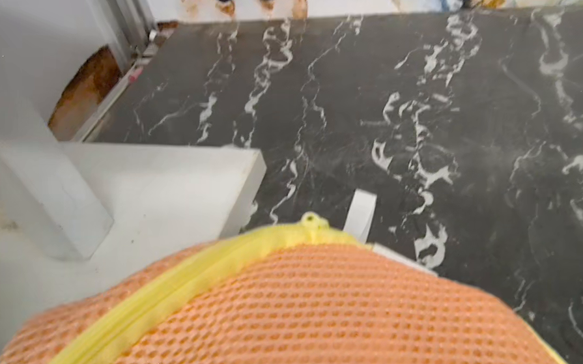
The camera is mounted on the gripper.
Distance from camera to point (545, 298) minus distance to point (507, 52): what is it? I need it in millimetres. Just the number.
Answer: -152
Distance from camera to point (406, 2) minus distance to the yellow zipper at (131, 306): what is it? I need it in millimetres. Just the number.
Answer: 295
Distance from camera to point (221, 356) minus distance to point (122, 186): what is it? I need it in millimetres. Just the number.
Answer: -150
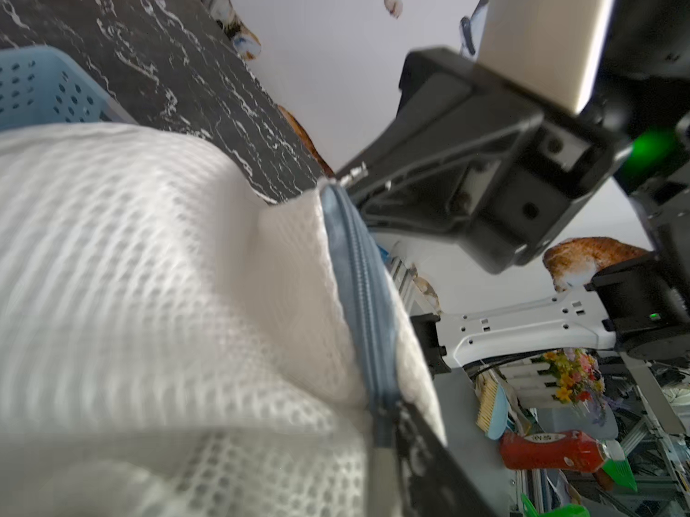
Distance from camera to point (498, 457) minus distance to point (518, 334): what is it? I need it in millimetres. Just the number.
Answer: 323
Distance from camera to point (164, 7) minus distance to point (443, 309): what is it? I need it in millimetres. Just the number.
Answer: -294
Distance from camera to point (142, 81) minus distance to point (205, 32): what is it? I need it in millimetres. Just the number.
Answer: -155
